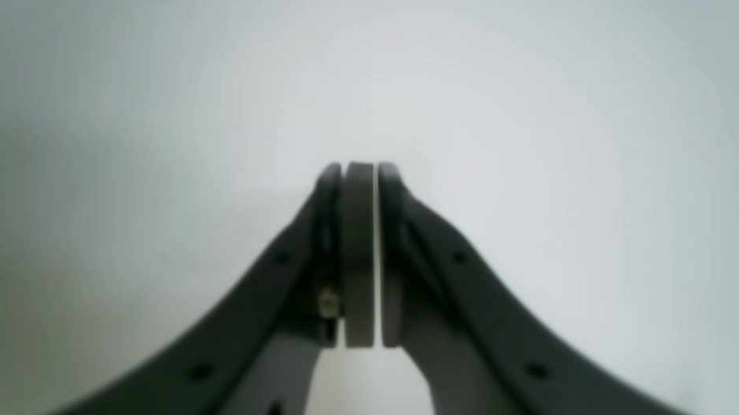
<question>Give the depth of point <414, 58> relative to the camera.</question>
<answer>19.5 centimetres</answer>
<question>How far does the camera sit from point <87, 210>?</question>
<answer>17.7 centimetres</answer>
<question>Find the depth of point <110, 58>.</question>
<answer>18.2 centimetres</answer>
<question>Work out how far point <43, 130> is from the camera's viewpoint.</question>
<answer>17.8 centimetres</answer>
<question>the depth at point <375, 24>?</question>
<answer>19.5 centimetres</answer>
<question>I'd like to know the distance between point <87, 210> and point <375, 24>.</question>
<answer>14.5 centimetres</answer>
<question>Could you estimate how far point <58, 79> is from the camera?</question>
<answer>18.0 centimetres</answer>
